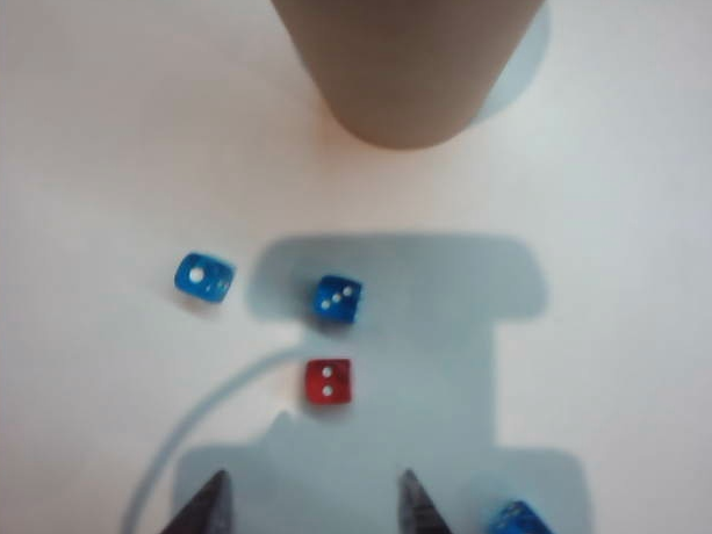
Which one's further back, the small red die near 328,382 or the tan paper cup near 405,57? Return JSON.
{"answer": "small red die"}

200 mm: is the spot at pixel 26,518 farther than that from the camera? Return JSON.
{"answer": false}

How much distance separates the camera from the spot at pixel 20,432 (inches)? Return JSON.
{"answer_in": 6.1}

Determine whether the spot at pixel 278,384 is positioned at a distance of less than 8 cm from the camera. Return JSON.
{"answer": false}

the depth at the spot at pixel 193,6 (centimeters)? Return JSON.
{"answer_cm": 17.6}

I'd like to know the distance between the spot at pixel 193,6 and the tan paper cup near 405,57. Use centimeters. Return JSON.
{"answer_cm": 10.7}

